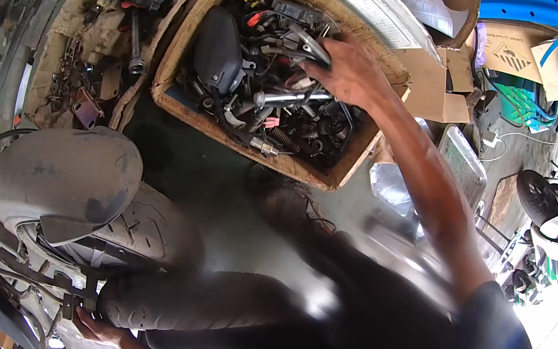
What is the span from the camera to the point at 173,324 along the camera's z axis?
248mm

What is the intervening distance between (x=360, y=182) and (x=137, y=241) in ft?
1.626

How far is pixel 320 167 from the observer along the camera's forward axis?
1.438ft

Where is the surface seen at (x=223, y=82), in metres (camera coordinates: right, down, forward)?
(-0.083, -0.138, 0.316)

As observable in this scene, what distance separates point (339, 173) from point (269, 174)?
151 millimetres

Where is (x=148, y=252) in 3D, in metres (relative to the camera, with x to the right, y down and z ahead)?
(-0.166, 0.095, 0.242)

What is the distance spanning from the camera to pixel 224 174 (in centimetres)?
46.5

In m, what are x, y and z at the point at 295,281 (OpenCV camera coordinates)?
(0.057, 0.383, 0.760)

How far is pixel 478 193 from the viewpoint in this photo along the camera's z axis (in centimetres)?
62.6

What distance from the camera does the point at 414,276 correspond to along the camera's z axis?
0.704 metres

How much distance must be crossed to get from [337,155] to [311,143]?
0.056 metres

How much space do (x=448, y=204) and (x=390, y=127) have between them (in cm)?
12.6

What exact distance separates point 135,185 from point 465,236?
39.4cm

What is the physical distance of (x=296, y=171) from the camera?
0.391 meters

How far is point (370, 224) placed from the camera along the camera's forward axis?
2.052 ft

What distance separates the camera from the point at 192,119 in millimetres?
319

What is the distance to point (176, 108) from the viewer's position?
306mm
